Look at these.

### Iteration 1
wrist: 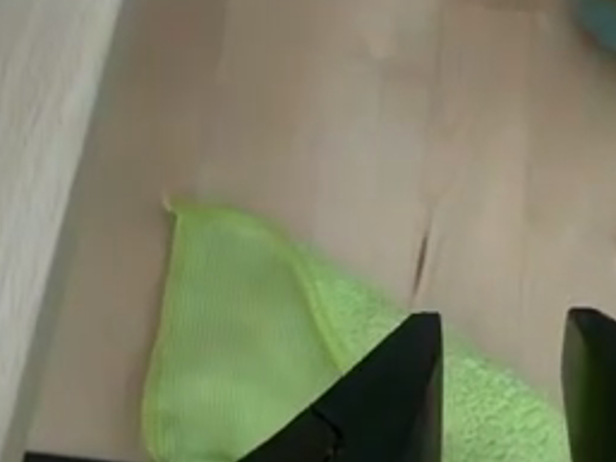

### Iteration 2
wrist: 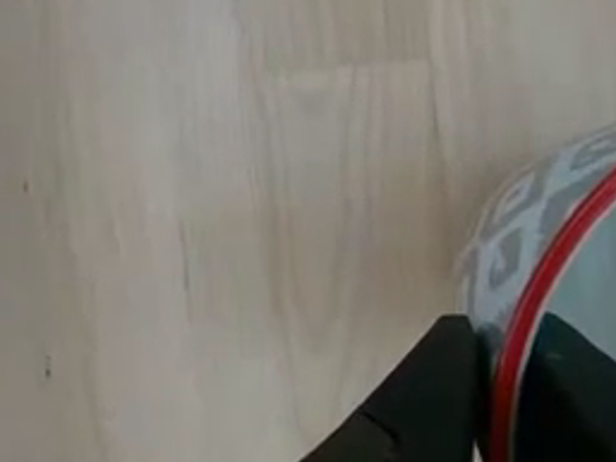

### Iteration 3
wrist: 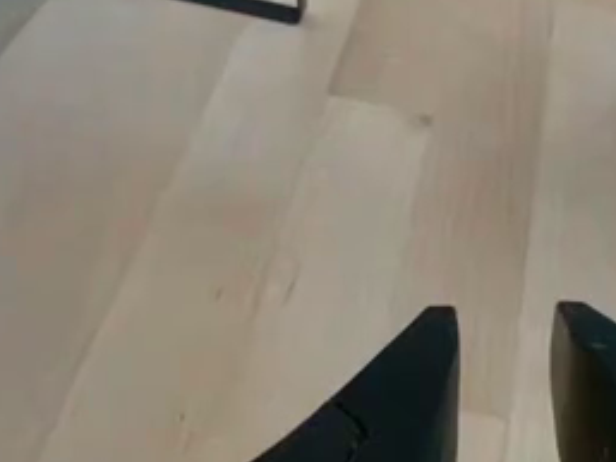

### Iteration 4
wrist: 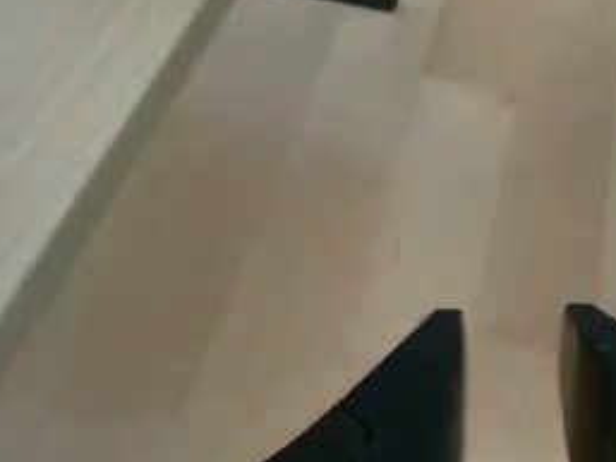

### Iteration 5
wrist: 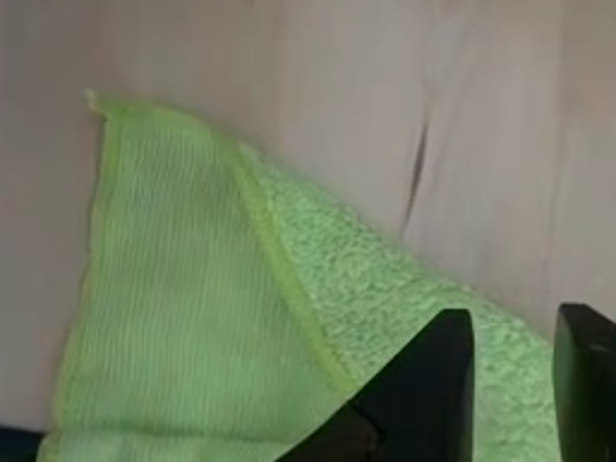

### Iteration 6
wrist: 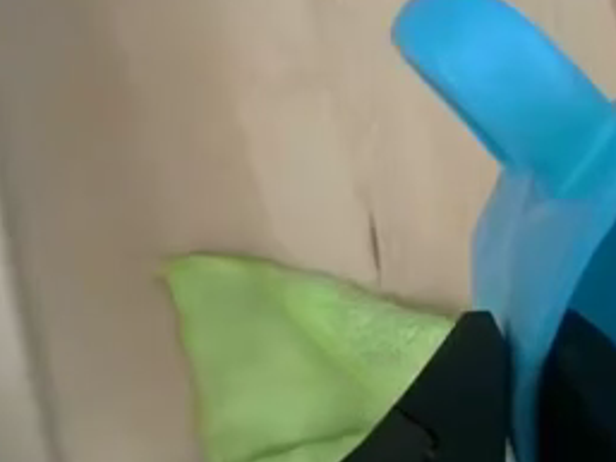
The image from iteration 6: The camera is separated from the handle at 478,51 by 3.8 inches.
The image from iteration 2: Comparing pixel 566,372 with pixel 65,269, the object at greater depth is pixel 65,269.
